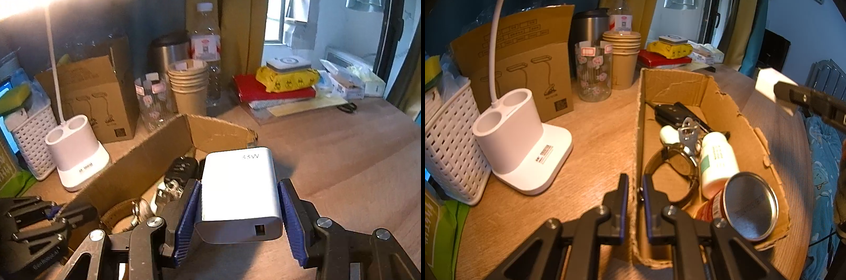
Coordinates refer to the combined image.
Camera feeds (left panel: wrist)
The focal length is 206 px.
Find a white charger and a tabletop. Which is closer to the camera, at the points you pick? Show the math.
White charger: pixel (240, 194), depth ≈ 10.5 cm
Tabletop: pixel (358, 178), depth ≈ 28.1 cm
Compare the depths: 10.5 < 28.1
Answer: white charger
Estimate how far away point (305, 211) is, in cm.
8.7
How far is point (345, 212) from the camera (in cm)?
23.4
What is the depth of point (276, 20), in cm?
211.1
